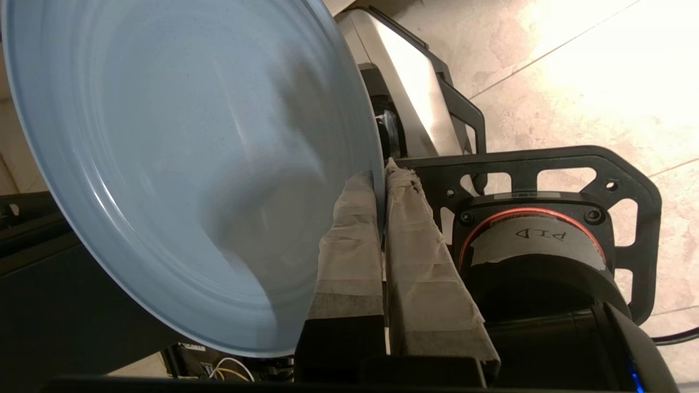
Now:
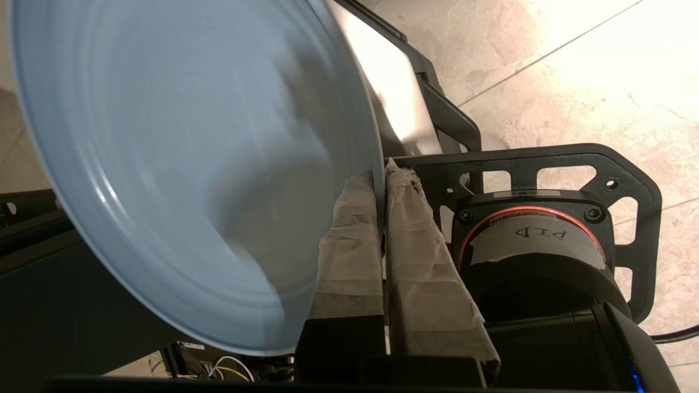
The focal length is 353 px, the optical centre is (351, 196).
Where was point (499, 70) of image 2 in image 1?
[499, 71]
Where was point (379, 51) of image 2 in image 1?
[409, 56]
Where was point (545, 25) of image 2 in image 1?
[535, 37]
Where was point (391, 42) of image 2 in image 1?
[417, 49]
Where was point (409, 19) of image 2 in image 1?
[426, 31]
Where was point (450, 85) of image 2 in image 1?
[459, 84]
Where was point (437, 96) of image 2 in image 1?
[453, 91]
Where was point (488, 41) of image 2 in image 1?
[490, 48]
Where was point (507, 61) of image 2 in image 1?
[505, 65]
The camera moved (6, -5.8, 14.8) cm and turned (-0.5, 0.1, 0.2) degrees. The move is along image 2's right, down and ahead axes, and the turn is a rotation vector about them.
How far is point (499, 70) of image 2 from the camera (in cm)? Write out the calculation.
Match in image 1: (499, 71)
Lens distortion: small
Without the rotation = (499, 71) rotated by (0.5, -0.1, -0.2) degrees = (498, 67)
Shift in y = 67 - 70 = -3 px, too small to triangulate
Depth by eye: about 61.0 cm
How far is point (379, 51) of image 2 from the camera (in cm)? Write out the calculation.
Match in image 1: (409, 56)
Lens distortion: small
Without the rotation = (409, 56) rotated by (0.5, -0.1, -0.2) degrees = (408, 52)
Shift in x = 408 - 379 = 29 px
Pixels from centre = 408 - 351 = 57 px
Depth = (focal length * move right - pixels from centre * move ahead) / shift = (353 * 6 - 57 * 14.8) / 29 = (2118 - 843.6) / 29 = 1274.4 / 29 = 43.9 cm
